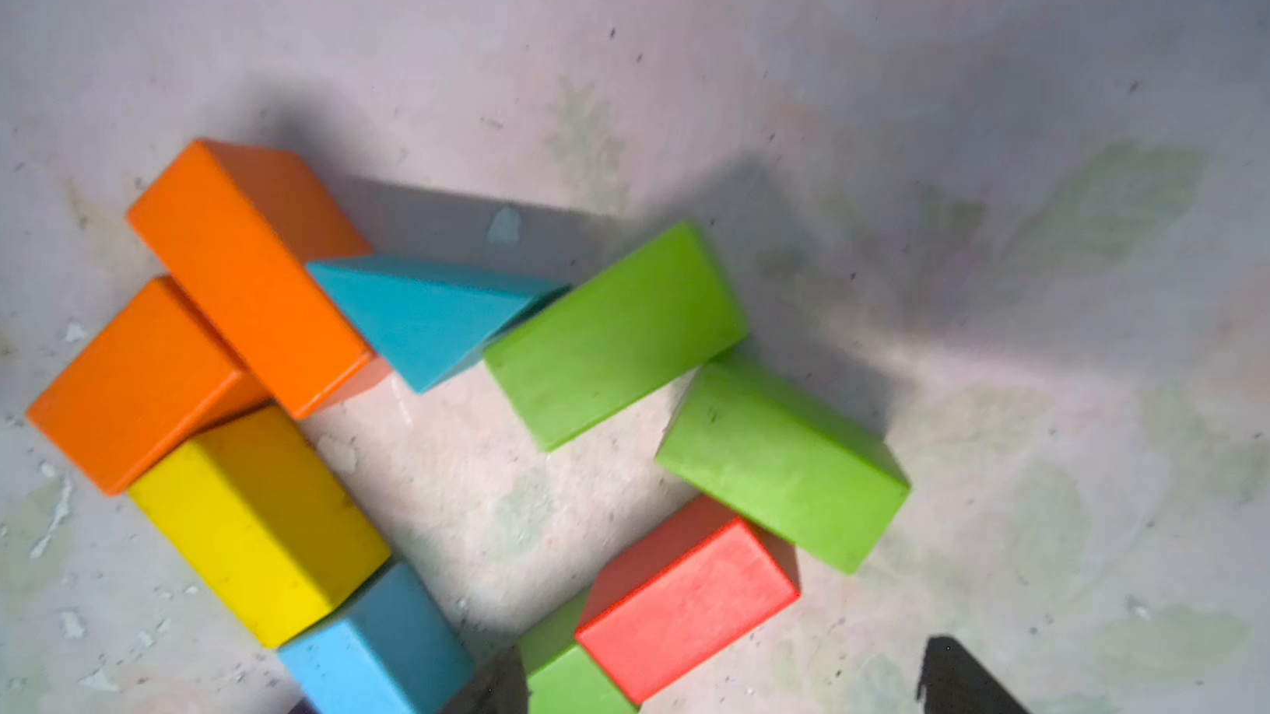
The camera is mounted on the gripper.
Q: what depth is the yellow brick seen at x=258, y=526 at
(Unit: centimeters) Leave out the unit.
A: 15
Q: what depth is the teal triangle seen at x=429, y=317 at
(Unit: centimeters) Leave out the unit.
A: 13
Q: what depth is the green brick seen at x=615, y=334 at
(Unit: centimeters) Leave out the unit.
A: 13
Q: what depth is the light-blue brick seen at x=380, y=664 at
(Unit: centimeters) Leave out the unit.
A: 16
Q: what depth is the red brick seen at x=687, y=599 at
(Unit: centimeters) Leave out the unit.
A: 15
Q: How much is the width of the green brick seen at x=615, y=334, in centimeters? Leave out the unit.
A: 3
